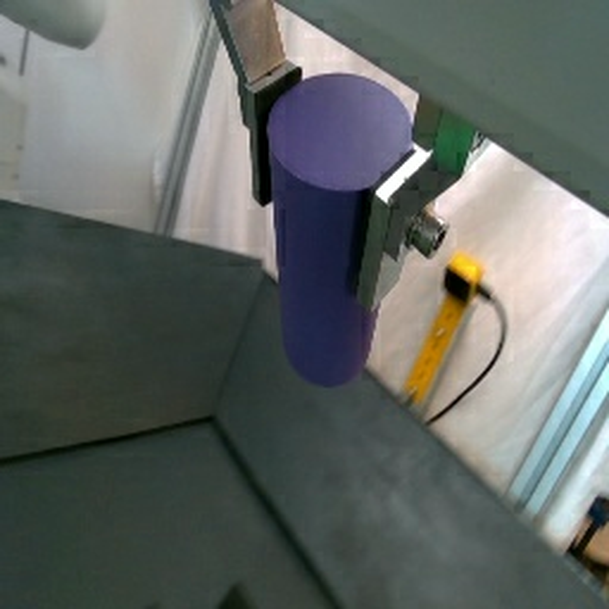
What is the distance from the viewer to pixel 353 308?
144 mm

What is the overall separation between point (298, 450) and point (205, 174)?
63.7 cm

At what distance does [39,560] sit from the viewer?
0.324 metres

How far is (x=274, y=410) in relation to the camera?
0.554 meters

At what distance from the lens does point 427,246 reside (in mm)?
105

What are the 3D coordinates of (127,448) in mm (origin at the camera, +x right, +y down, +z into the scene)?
(-210, 131, 458)

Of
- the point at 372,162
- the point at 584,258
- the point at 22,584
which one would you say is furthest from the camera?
the point at 584,258

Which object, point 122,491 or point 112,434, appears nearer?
point 122,491

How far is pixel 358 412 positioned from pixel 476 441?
0.614 feet

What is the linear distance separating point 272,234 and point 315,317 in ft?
2.270

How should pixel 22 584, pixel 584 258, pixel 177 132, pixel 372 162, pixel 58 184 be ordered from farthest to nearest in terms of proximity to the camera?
pixel 177 132
pixel 58 184
pixel 584 258
pixel 22 584
pixel 372 162

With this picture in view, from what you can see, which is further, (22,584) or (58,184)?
(58,184)

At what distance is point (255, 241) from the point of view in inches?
33.59

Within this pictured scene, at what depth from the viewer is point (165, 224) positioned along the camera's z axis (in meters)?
1.010

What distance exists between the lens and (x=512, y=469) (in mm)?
524

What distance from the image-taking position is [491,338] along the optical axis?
55.1cm

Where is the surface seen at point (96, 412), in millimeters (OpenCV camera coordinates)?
(-239, 94, 439)

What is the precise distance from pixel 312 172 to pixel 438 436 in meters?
0.460

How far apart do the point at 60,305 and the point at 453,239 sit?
0.542 meters

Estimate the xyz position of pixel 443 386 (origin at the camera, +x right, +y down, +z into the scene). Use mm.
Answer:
(231, 94, 587)

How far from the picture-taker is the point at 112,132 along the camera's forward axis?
3.055 feet

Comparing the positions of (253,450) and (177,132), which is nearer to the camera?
(253,450)

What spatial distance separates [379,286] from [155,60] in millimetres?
1008
